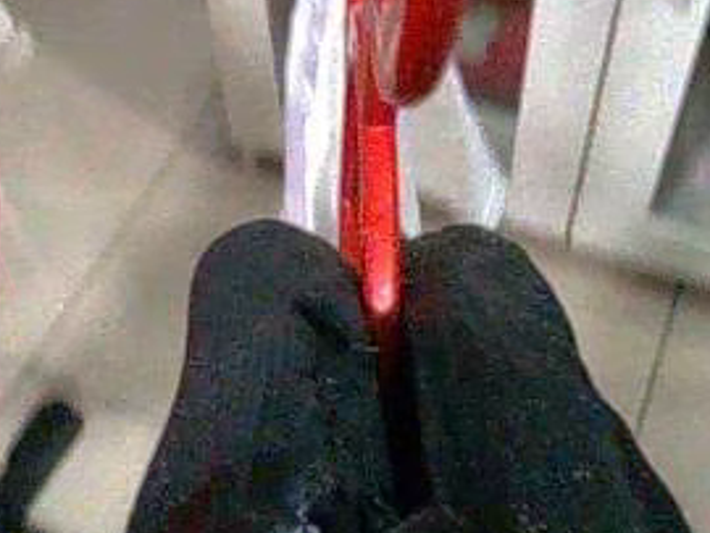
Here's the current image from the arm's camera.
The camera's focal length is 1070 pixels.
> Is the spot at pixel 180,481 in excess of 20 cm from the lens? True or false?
false
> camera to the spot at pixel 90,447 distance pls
approximately 96.4 cm
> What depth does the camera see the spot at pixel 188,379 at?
approximately 7.5 cm
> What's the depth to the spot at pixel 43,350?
approximately 102.2 cm
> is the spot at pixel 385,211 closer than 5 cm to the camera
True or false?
false
